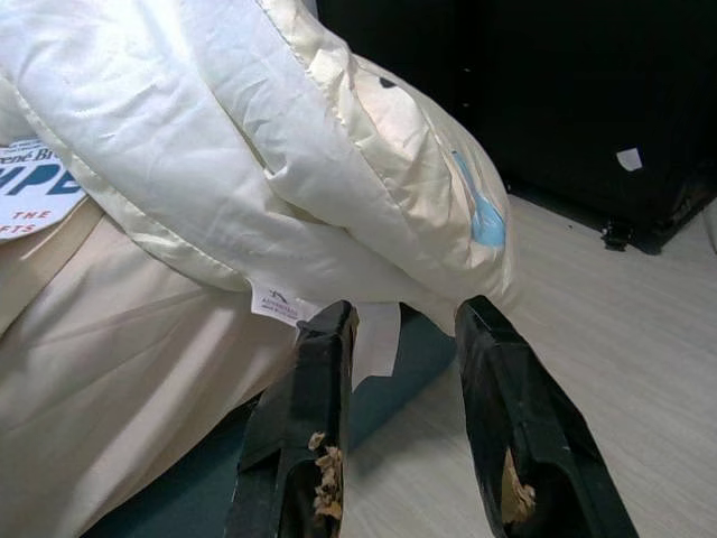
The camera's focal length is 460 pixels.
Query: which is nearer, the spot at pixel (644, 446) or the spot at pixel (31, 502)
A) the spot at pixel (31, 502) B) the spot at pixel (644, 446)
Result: A) the spot at pixel (31, 502)
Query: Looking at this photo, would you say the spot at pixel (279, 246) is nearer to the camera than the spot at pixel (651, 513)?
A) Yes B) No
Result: A) Yes
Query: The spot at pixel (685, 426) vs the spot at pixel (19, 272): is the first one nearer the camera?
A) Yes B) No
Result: B) No
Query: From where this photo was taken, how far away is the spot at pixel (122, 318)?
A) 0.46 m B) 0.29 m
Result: B) 0.29 m
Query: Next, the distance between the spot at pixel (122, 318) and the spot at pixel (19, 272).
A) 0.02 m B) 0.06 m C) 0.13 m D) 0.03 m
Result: B) 0.06 m
